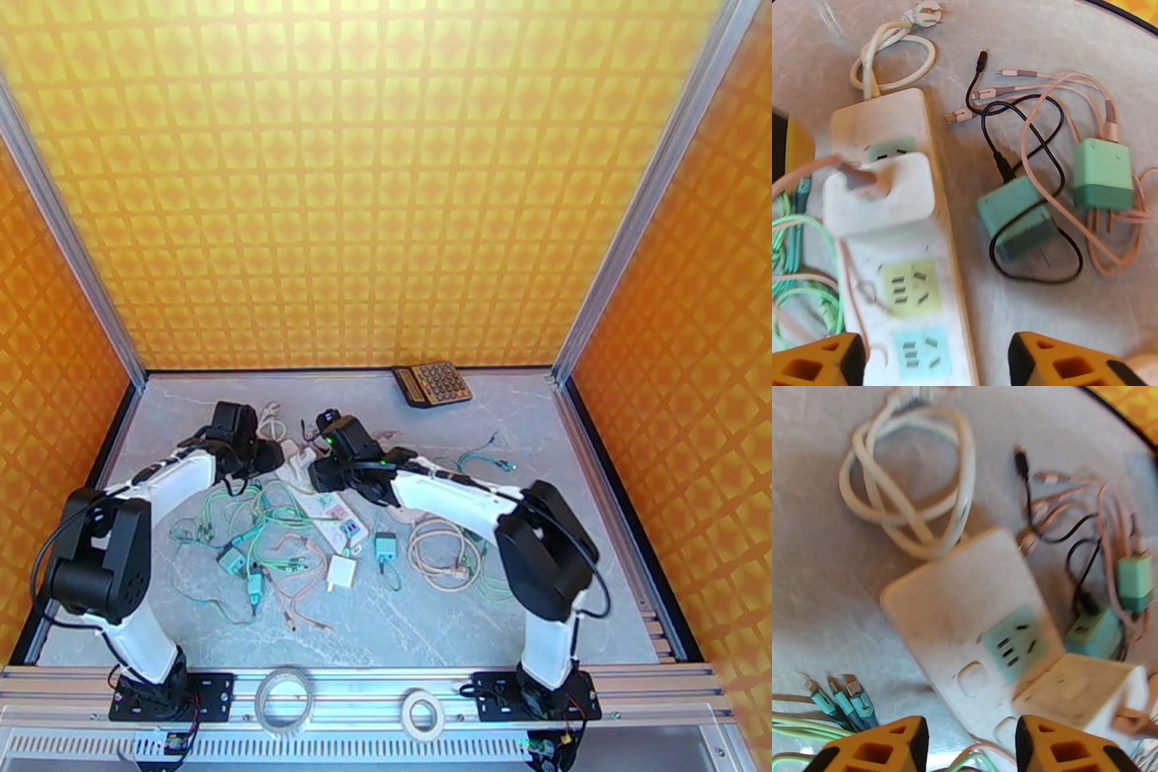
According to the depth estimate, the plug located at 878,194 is thirteen centimetres from the camera.
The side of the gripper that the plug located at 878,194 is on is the left.
